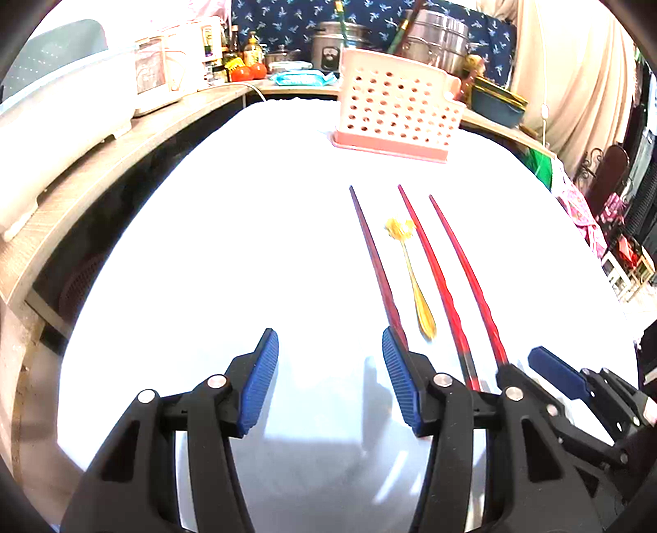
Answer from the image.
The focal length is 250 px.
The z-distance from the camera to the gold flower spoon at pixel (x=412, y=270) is 195 mm.
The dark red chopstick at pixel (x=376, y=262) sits 196 mm from the camera.
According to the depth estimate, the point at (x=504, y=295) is 184 mm from the camera.
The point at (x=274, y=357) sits 111 mm from the camera.
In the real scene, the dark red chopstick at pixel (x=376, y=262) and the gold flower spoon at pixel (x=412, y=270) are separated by 31 mm, point to point.
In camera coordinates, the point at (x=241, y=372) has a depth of 81 mm.
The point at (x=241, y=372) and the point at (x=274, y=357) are 31 mm apart.
